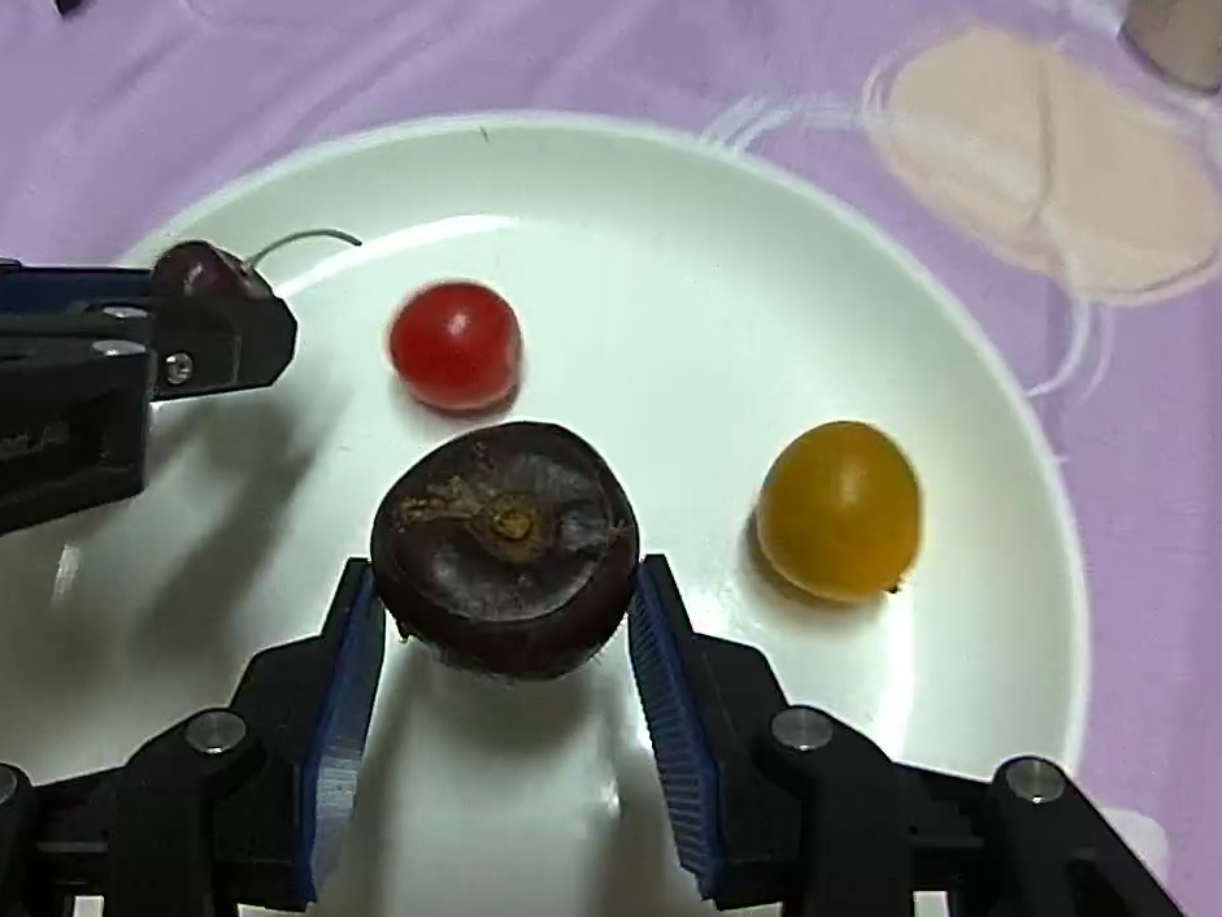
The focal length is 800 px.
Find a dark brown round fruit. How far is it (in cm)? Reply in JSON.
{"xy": [505, 547], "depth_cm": 11.0}
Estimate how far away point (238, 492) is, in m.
0.193
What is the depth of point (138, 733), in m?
0.159
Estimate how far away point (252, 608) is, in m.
0.176
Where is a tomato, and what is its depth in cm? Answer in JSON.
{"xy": [455, 342], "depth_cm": 18.0}
